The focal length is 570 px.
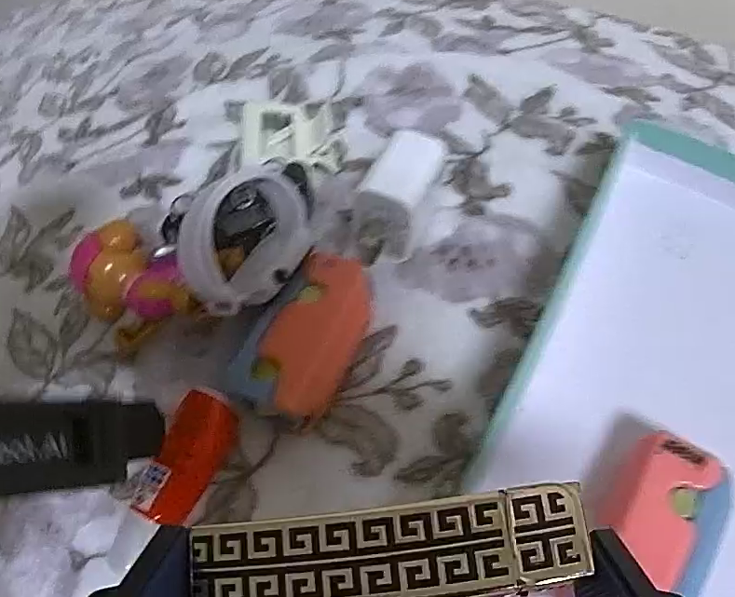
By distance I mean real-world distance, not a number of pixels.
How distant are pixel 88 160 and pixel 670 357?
35.6 cm

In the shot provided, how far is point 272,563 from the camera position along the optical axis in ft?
0.332

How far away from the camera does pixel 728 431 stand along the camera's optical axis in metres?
0.185

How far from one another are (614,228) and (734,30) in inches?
10.98

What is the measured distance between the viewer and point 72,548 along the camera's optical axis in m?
0.190

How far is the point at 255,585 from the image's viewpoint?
99 mm

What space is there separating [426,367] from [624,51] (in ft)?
0.953

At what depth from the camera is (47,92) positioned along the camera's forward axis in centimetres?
43.2

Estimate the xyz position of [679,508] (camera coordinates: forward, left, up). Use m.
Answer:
(0.153, -0.099, -0.064)

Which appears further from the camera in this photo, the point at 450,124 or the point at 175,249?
the point at 450,124

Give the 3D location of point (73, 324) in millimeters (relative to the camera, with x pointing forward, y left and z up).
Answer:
(259, 146, -9)

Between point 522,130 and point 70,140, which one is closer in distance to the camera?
point 522,130

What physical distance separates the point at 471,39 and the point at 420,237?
0.651 feet

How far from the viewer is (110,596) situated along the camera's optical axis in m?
0.080

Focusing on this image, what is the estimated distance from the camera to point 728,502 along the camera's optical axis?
15.4 cm

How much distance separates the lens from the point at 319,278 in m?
0.230

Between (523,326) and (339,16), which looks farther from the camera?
(339,16)

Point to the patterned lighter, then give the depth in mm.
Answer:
[388, 558], 100 mm
